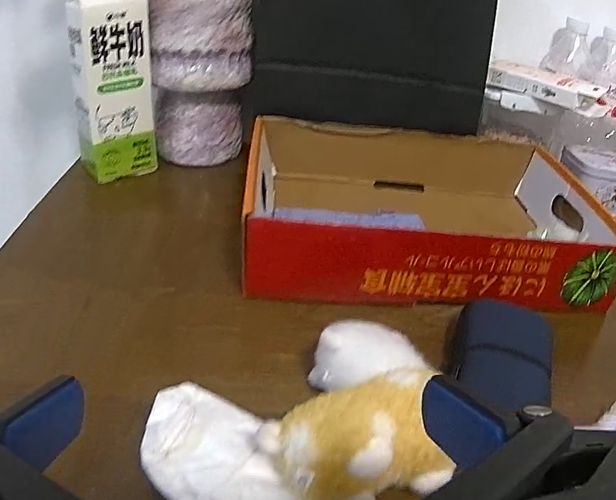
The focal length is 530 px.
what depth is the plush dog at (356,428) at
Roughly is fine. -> 22 cm.
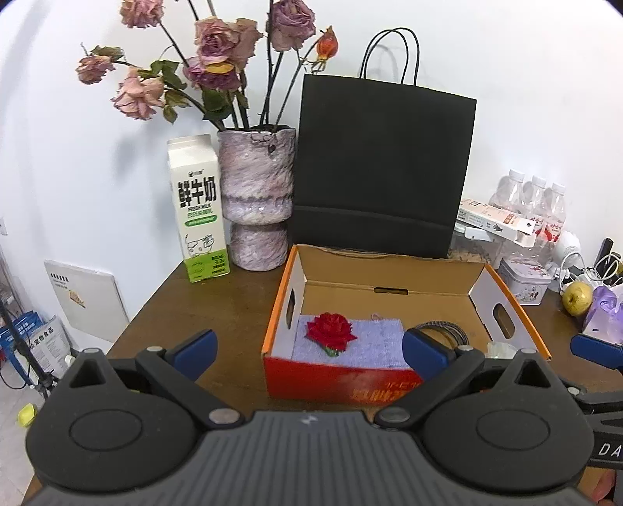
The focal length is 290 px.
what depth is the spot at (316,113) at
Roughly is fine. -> 37 cm.
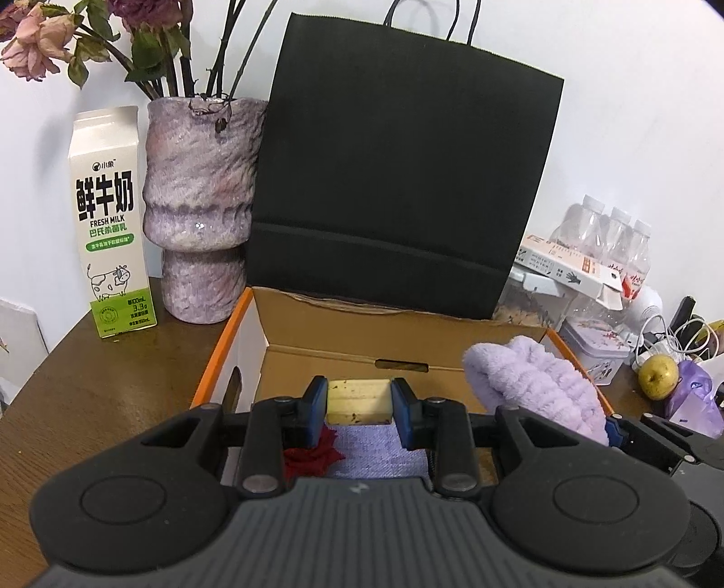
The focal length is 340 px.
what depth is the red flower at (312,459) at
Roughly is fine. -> 21 cm.
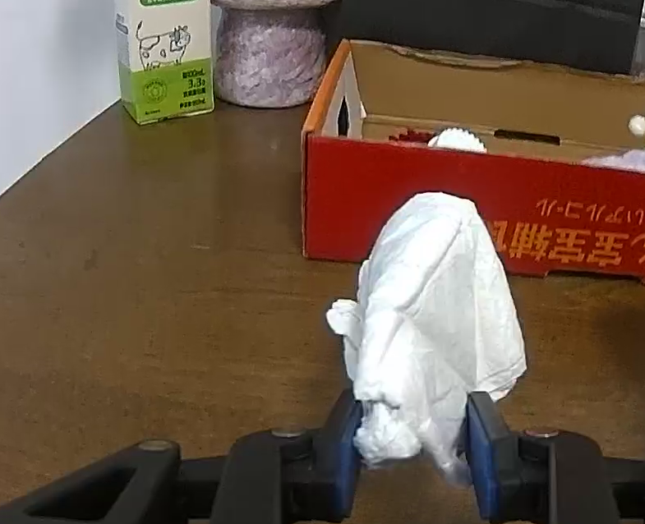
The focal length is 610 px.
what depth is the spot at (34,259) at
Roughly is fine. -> 33 cm.
